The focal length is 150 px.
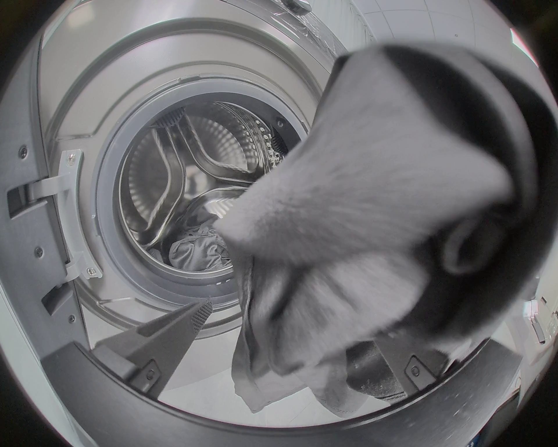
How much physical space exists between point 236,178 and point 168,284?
0.37 metres

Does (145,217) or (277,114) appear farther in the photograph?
(145,217)

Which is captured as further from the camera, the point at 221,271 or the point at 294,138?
the point at 221,271

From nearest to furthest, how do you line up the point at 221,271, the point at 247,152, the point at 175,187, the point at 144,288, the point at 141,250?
the point at 144,288 → the point at 141,250 → the point at 221,271 → the point at 175,187 → the point at 247,152

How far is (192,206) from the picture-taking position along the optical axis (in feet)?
1.32

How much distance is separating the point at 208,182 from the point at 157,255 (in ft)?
0.79

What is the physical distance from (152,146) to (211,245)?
0.985 feet

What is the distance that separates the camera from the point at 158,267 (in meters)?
0.19

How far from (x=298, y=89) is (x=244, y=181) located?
353mm

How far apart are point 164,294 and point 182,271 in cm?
8.3

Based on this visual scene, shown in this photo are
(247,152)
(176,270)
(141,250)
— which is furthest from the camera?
(247,152)

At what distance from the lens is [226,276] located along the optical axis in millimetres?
287

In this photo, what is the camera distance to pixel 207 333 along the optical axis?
0.22 meters

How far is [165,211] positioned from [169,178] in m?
0.09

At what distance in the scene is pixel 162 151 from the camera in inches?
11.95

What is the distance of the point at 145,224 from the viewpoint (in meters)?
0.34

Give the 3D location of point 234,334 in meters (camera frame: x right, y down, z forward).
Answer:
(-0.090, 0.229, 0.260)

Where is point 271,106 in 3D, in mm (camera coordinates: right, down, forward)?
(-8, -144, 159)

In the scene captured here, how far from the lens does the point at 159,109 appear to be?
0.09 meters

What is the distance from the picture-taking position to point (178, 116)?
0.466 ft

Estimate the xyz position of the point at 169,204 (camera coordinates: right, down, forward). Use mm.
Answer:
(-294, -50, 355)

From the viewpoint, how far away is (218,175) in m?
0.41

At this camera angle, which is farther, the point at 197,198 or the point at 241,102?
the point at 197,198
